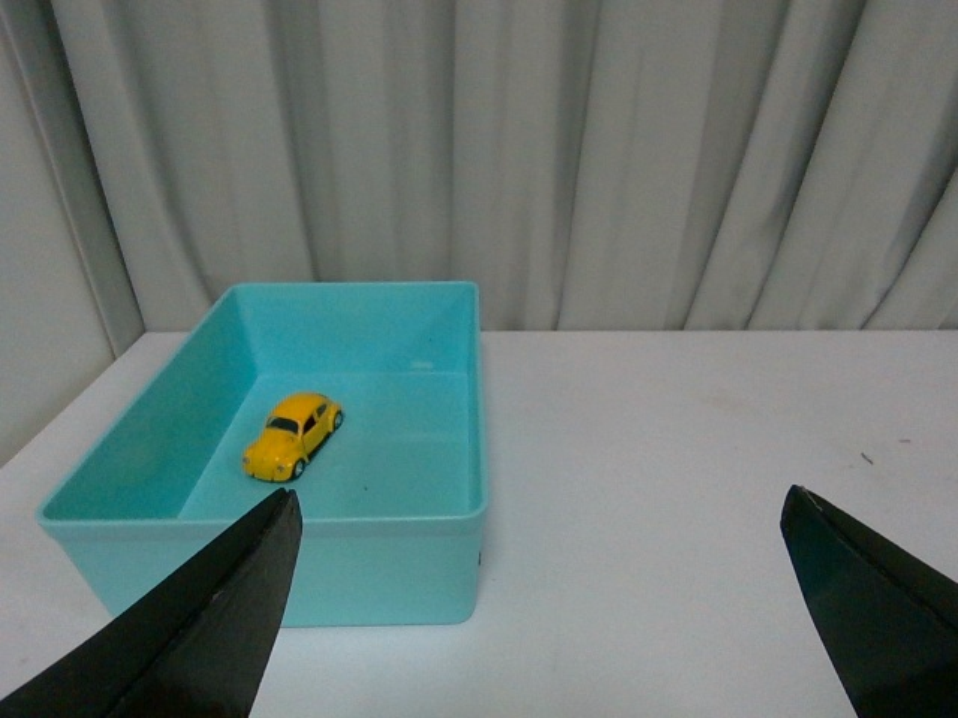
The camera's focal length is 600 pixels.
Taken left-right from the claw, the single yellow beetle toy at 292,434 is located 15.3 centimeters to the left.
The approach depth from the fingertips to the single yellow beetle toy at 292,434 is about 29.9 centimeters.
Only counting the approach direction, the turquoise bin at 451,524 is forward of the fingertip plane by 14.2 centimeters.
The in-plane displacement between the gripper axis and the turquoise bin at 451,524 amounts to 2.2 centimeters to the left and 14.7 centimeters down.
